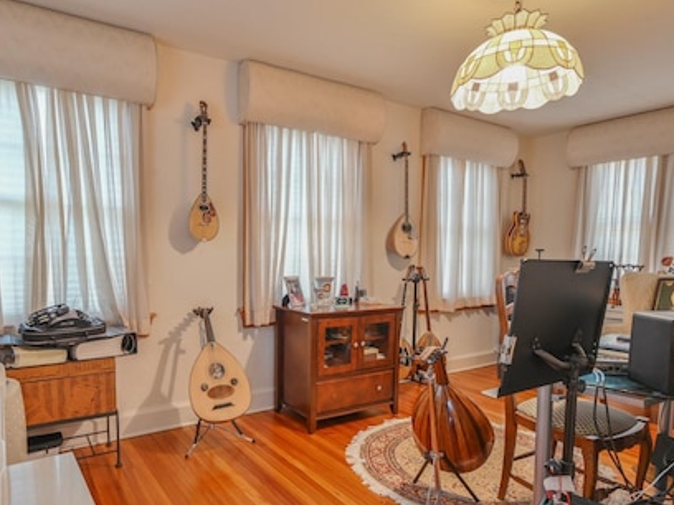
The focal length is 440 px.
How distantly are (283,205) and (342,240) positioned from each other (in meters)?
0.61

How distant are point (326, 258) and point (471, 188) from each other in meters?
1.90

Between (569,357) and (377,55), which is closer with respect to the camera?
(569,357)

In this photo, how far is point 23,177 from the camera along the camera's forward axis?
230cm

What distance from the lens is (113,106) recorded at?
259 cm

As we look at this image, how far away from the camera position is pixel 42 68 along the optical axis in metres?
2.27

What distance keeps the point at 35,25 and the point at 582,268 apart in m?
2.71

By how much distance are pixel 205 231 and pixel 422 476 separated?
1.95m

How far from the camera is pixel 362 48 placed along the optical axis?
2961mm

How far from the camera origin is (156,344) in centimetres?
274

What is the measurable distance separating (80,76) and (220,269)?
1.40 m

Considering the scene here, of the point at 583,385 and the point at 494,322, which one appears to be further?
the point at 494,322

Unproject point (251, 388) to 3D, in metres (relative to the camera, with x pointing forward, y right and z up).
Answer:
(3.16, -0.64, -1.02)

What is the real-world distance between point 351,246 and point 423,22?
5.35 feet

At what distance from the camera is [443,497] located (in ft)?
6.86

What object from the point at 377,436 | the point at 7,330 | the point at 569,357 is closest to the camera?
the point at 569,357

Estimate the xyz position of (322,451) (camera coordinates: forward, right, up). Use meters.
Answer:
(2.53, -0.09, -1.19)

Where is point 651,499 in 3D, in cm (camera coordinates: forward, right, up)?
(128, 87, -70)

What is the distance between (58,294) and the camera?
7.75 feet

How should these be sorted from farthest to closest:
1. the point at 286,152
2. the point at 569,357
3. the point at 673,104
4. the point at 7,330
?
the point at 673,104 → the point at 286,152 → the point at 7,330 → the point at 569,357

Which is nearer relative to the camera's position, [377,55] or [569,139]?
[377,55]

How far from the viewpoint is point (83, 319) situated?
2222 millimetres

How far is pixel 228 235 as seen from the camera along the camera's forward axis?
3078 mm
